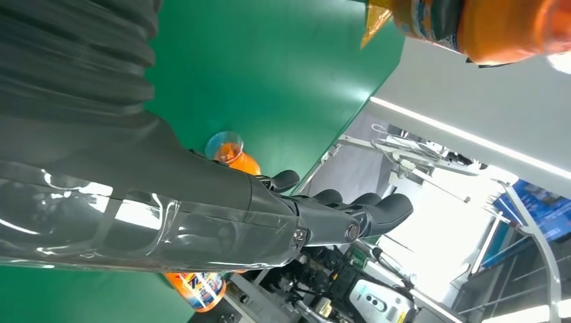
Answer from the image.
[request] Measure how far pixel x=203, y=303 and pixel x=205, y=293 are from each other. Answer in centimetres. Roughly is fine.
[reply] 3 centimetres
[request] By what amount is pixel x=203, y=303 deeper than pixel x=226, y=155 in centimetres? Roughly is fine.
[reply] 8 centimetres
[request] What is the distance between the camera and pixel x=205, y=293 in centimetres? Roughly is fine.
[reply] 55 centimetres
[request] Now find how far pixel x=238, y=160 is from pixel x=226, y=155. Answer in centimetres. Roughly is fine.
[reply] 2 centimetres
